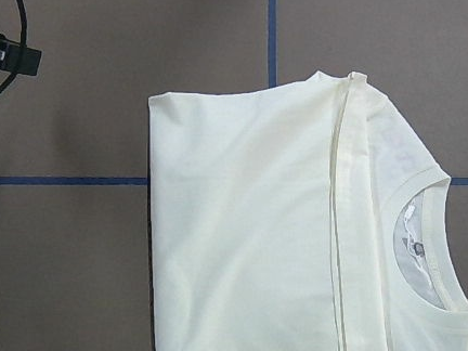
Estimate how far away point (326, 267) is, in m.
0.855
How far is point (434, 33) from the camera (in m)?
0.977
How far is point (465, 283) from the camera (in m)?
0.855
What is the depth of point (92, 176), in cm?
89.7
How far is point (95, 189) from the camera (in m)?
0.892
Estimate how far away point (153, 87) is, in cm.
94.0
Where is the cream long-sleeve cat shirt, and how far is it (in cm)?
(315, 325), 82.6 cm
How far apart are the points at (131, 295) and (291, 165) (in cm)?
24.0
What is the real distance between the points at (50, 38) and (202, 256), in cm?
37.1
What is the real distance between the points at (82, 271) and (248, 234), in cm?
19.3
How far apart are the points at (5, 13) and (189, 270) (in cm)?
43.9
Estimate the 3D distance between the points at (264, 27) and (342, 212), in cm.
28.5
